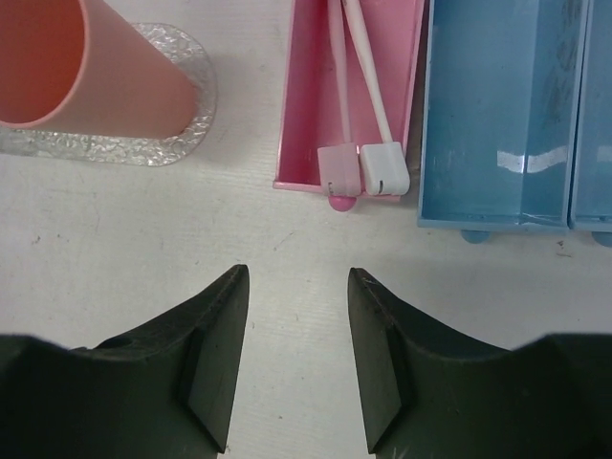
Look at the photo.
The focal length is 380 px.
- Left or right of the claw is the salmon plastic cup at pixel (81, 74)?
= left
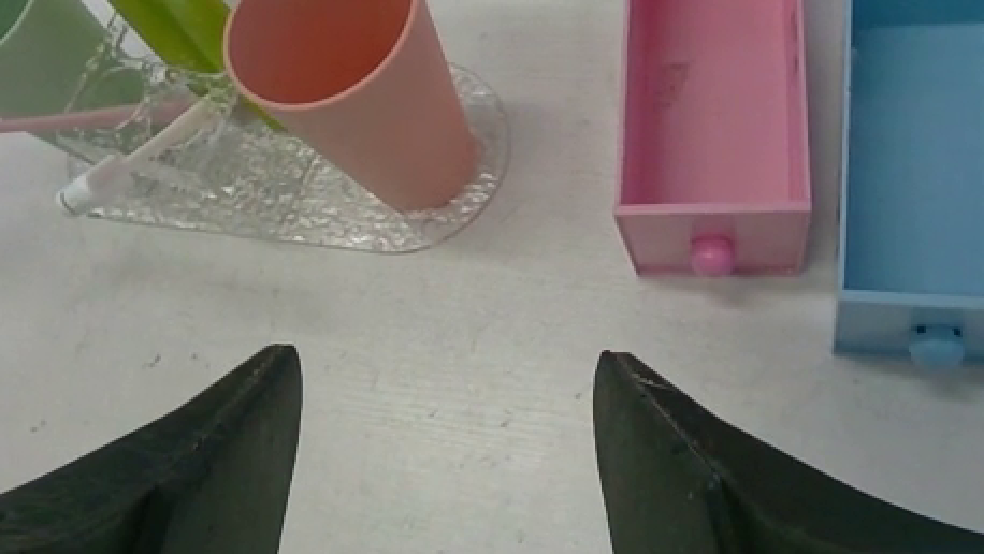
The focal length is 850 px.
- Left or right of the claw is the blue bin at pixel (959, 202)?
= right
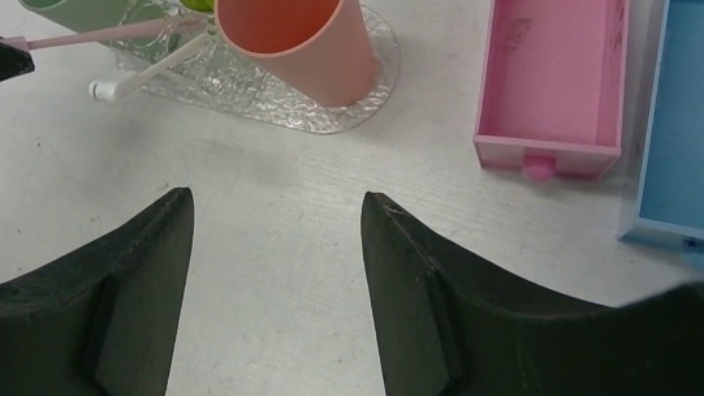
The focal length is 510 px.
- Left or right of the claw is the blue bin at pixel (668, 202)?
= right
